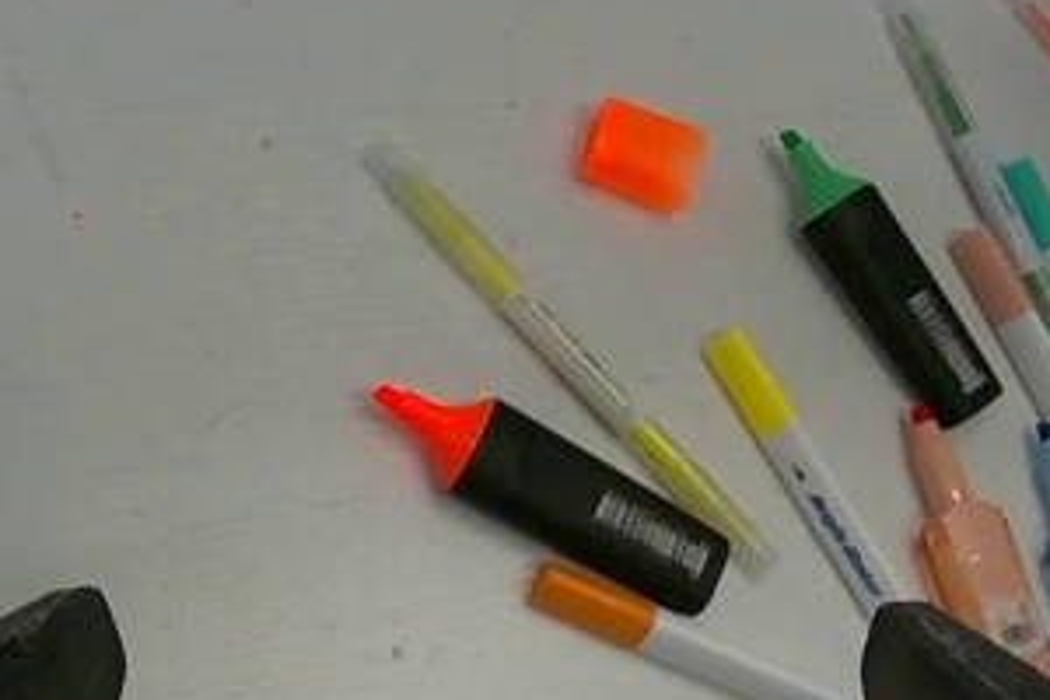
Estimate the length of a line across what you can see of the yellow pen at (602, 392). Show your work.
True span: about 15.4 cm
Endpoints: (373, 149), (767, 566)
Span in pixels = sqrt((767 - 373)^2 + (566 - 149)^2) = 574 px
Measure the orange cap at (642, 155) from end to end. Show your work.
True span: about 3.3 cm
Endpoints: (590, 136), (699, 177)
Span in pixels = sqrt((699 - 590)^2 + (177 - 136)^2) = 116 px
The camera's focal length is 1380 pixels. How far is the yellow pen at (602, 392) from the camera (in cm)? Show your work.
Distance = focal length * true span / span in pixels = 1380 * 15.4 / 574 = 37.0 cm
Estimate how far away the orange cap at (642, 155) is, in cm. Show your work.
Distance = focal length * true span / span in pixels = 1380 * 3.3 / 116 = 39.3 cm
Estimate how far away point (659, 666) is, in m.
0.356
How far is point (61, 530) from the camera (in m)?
0.320
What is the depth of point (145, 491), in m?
0.328
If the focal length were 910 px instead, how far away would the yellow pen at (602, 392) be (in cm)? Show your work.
Distance = focal length * true span / span in pixels = 910 * 15.4 / 574 = 24.4 cm
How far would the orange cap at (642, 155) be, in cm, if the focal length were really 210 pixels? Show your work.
Distance = focal length * true span / span in pixels = 210 * 3.3 / 116 = 6.0 cm
